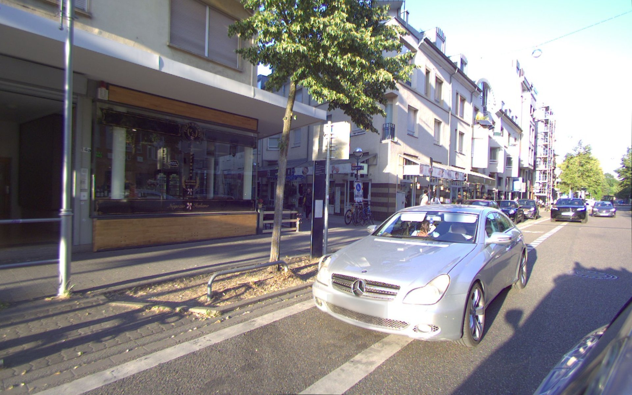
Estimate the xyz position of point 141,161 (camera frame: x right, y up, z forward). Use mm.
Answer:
(-8933, 1635, 17131)

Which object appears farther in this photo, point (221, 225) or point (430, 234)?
point (221, 225)

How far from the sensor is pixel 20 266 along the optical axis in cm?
578

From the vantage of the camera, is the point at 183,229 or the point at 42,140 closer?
the point at 183,229

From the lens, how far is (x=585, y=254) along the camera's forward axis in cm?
862

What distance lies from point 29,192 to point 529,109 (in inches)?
2088

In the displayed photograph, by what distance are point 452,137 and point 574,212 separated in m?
9.06

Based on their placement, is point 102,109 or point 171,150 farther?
point 171,150

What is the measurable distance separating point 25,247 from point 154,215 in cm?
244

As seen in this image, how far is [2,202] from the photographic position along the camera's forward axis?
411 inches

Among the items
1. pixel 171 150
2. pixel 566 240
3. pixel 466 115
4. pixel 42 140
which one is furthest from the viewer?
pixel 466 115

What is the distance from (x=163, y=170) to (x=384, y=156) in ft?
39.2

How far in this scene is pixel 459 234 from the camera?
486cm

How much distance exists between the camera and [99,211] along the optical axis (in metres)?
7.23

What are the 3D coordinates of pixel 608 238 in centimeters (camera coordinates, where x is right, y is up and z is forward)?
(1099, -158, 1209)

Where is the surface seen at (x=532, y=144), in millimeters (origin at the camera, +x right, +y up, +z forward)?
(30464, 6604, 45143)

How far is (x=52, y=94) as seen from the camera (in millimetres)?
6614

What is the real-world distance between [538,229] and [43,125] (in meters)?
19.7

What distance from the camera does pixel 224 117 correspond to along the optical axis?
9616 millimetres

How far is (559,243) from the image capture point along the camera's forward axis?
1071 cm

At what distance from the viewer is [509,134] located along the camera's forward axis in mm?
38534

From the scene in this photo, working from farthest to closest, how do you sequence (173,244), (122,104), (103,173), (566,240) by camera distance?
(103,173) → (566,240) → (173,244) → (122,104)

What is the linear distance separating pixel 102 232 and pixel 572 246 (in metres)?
12.9
